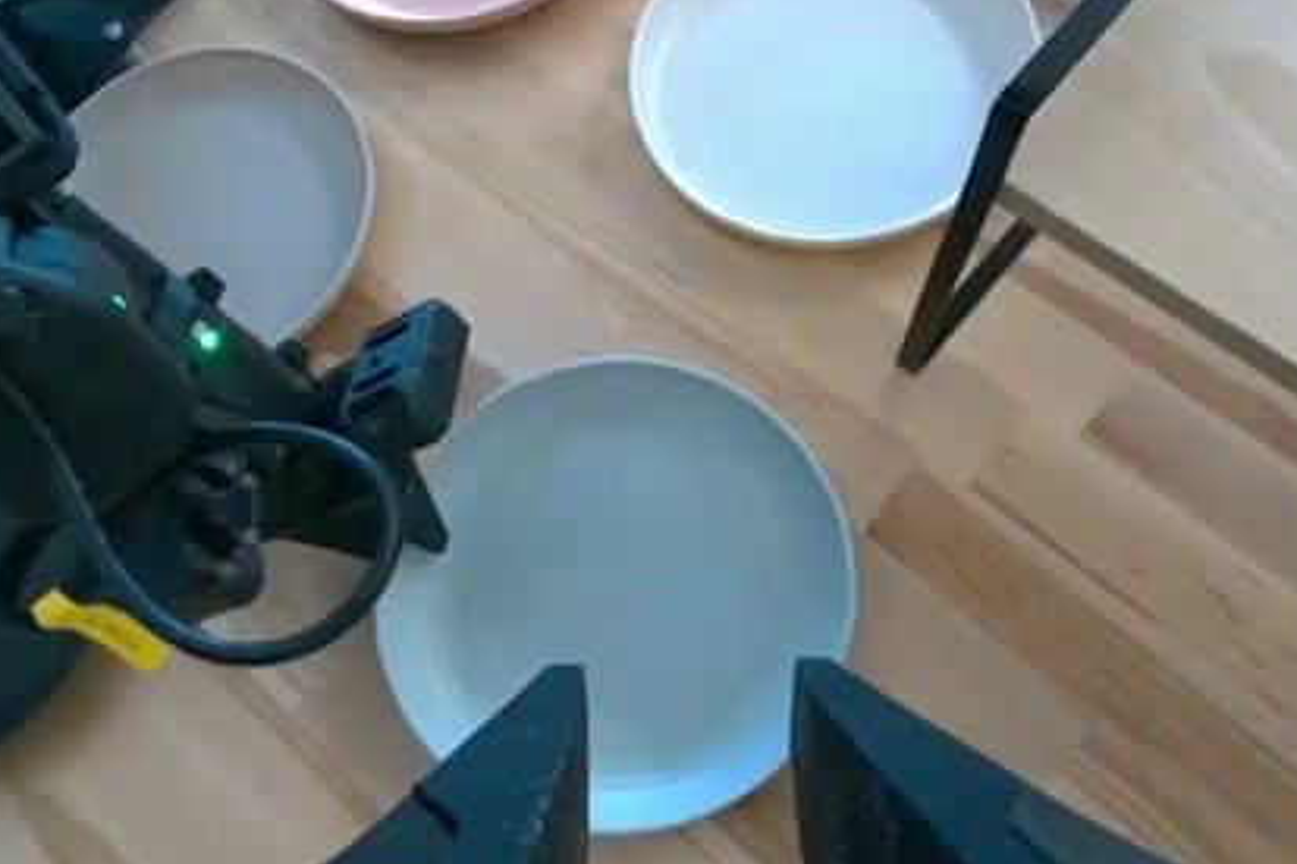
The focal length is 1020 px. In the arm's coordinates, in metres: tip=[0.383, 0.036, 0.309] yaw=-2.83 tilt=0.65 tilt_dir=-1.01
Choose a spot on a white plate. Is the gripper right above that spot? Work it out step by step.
White plate: at (651, 560)
Going straight down, the gripper lands at: (773, 786)
Gap right in the picture ≈ -0.048 m
Gap up in the picture ≈ 0.096 m
Picture right, in the arm's axes = (cos(yaw), sin(yaw)) = (cos(-2.83), sin(-2.83)) = (-0.952, -0.307)
Picture up, in the arm's axes = (-sin(yaw), cos(yaw)) = (0.307, -0.952)
Move = gap right * picture right + gap up * picture up = -0.048 * (-0.952, -0.307) + 0.096 * (0.307, -0.952) = (0.075, -0.077) m
Target = tip + move = (0.383, 0.036) + (0.075, -0.077) = (0.458, -0.041) m
Distance to move = sqrt(0.075^2 + (-0.077)^2) = 0.107 m
Lined up (within 0.02 m)? 0.107 >= 0.02, so no
